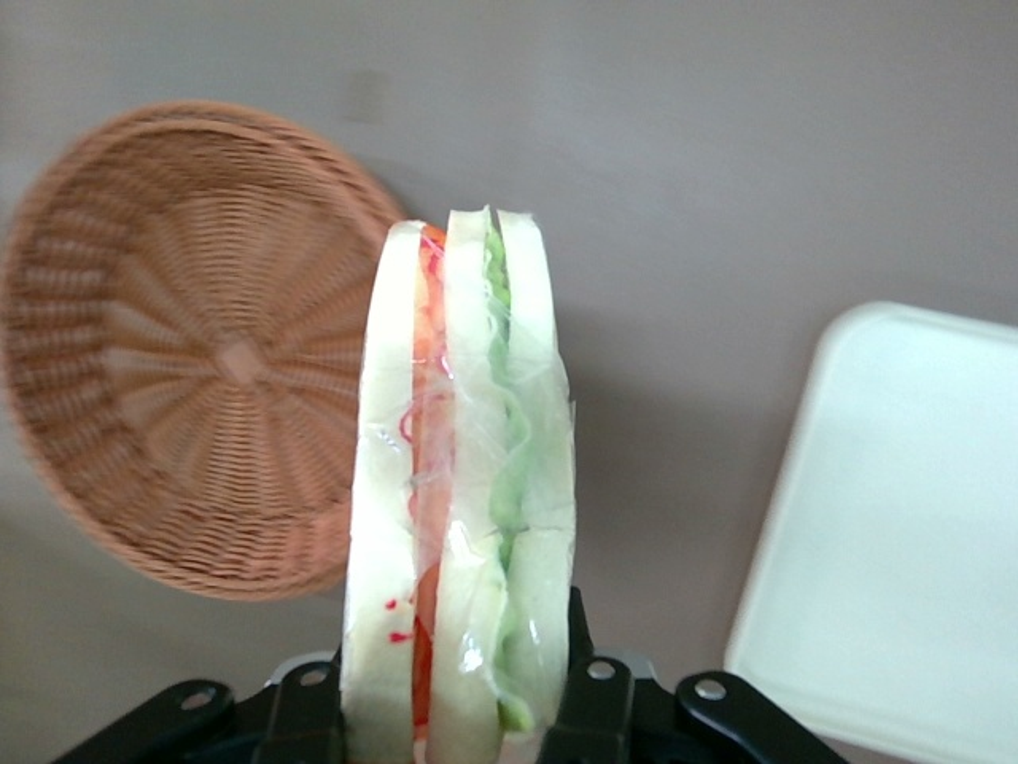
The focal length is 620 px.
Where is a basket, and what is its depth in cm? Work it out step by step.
Location: (188, 269)
Edges: (149, 574), (224, 106)
Span in the image = sqrt((224 - 149)**2 + (574 - 106)**2) = 474 px
Real span ~ 28.6 cm
Depth = focal length * real span / span in the image = 620 * 28.6 / 474 = 37.4 cm
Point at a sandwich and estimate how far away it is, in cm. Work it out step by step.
Location: (465, 505)
Edges: (353, 482), (572, 495)
Span in the image = sqrt((572 - 353)**2 + (495 - 482)**2) = 219 px
Real span ~ 4.9 cm
Depth = focal length * real span / span in the image = 620 * 4.9 / 219 = 13.9 cm
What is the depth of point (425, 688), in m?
0.116
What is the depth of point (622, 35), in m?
0.346
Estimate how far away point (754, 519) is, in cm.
38.1
